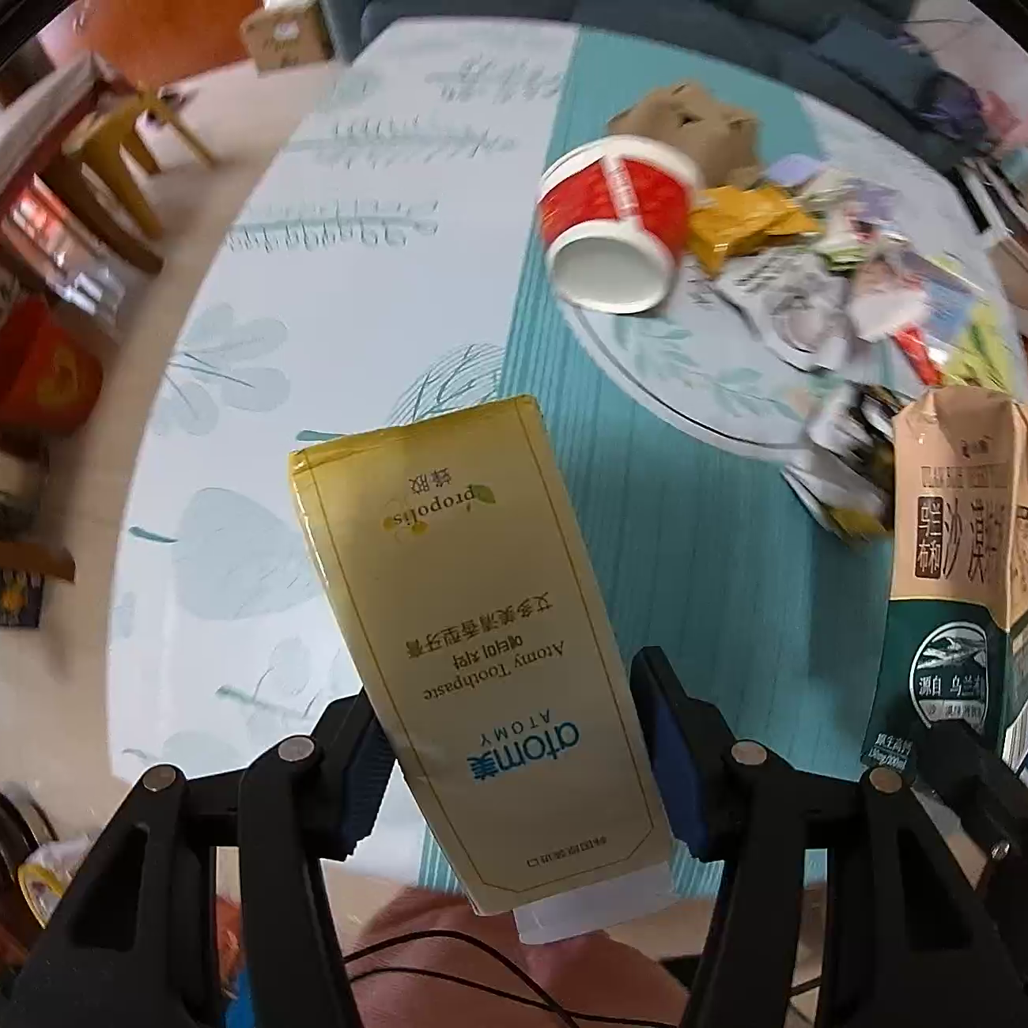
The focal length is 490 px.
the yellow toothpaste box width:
5 centimetres
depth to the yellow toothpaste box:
9 centimetres
